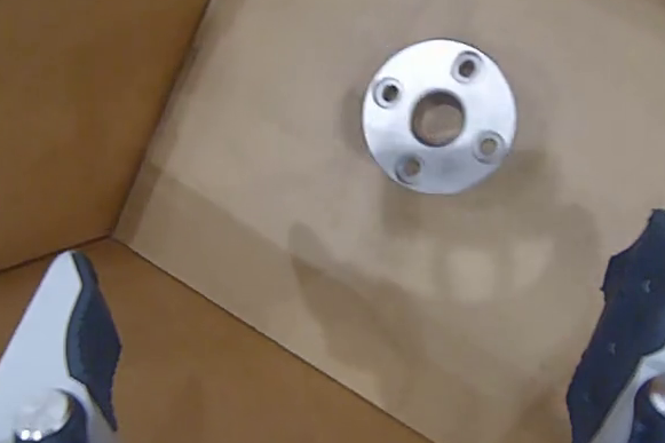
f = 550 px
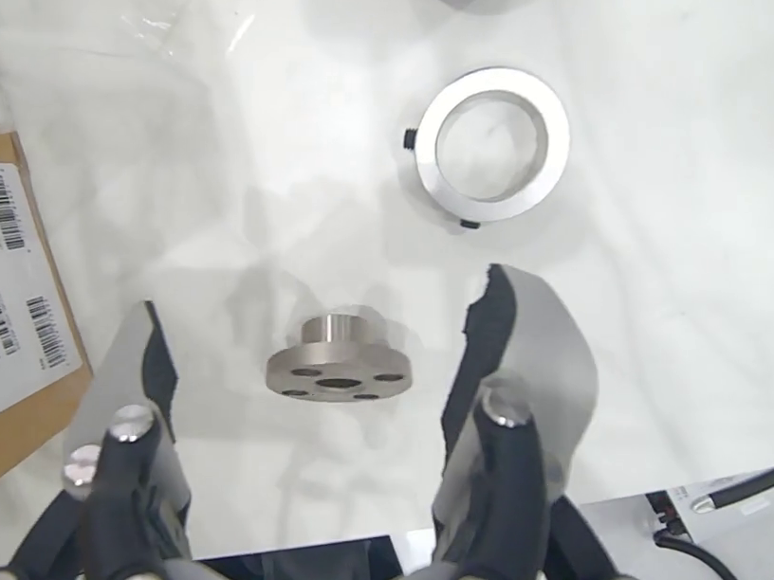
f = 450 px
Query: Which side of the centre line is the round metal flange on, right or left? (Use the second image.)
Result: Right.
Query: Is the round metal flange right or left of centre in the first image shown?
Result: Right.
